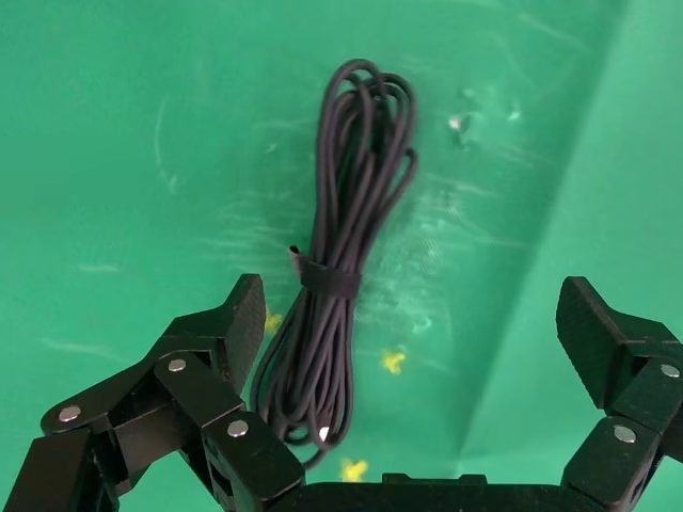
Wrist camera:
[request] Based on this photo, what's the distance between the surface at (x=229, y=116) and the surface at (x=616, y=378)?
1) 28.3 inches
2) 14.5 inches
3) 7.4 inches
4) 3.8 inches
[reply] 3)
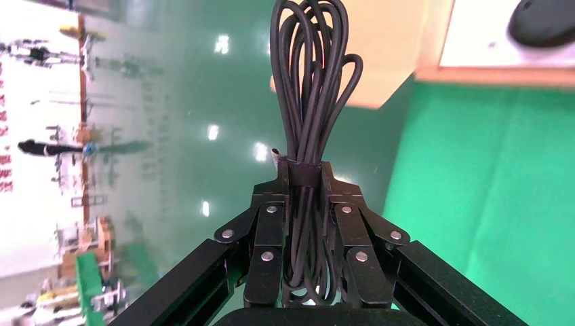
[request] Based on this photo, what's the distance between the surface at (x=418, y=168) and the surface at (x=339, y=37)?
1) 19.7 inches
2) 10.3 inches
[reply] 2)
